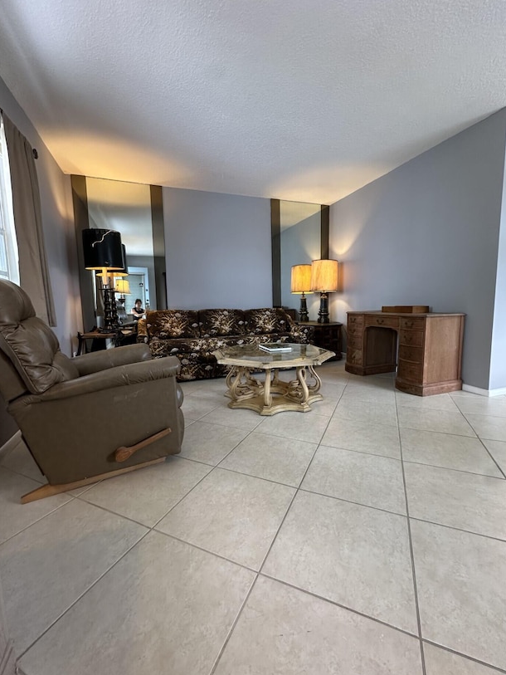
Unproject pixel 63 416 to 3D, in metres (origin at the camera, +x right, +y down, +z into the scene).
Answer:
(-0.87, 0.36, 1.31)

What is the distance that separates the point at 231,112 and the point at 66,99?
1260 mm

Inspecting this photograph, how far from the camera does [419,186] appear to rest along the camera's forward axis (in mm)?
3072

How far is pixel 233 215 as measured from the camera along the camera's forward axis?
166 inches

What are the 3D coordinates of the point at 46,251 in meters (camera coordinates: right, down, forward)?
(-1.90, -0.79, 2.62)

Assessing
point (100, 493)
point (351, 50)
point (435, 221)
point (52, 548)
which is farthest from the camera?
point (435, 221)

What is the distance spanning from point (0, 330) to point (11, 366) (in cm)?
16

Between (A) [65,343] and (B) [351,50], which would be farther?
(A) [65,343]

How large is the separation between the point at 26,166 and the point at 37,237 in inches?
20.0

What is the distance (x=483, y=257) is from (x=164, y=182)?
371 cm

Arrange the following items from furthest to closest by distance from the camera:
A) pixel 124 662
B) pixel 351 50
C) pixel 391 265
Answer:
1. pixel 391 265
2. pixel 351 50
3. pixel 124 662

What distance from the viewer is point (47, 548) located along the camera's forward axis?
42.6 inches

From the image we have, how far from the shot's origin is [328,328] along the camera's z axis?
4.25 m

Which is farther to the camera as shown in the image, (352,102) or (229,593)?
(352,102)

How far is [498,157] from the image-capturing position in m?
2.37

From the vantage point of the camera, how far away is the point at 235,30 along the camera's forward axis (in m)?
1.62

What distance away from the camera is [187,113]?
2.33 metres

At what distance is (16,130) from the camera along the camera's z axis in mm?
2022

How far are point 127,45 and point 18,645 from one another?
2.76 meters

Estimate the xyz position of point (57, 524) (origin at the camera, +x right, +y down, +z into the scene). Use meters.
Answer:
(-0.81, 0.78, 1.20)

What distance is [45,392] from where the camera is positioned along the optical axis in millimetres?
1265

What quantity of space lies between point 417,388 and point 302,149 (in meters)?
2.67

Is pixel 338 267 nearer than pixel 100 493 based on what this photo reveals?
No
